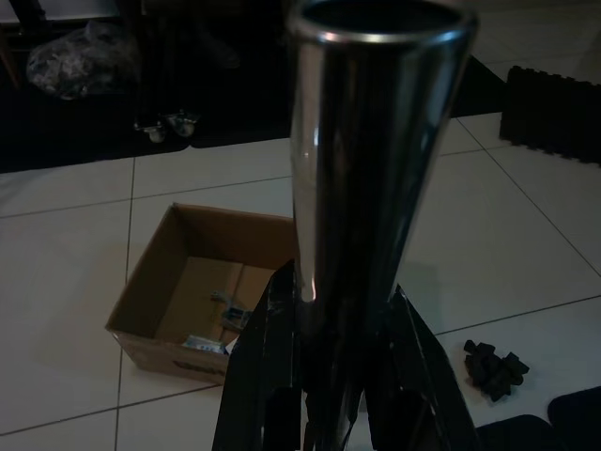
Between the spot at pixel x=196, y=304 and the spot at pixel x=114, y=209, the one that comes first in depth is the spot at pixel x=196, y=304.
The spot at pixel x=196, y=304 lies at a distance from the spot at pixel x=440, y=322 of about forty-seven centimetres.
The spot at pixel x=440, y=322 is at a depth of seventy-one centimetres.
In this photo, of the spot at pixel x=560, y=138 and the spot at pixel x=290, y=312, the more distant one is the spot at pixel x=560, y=138.
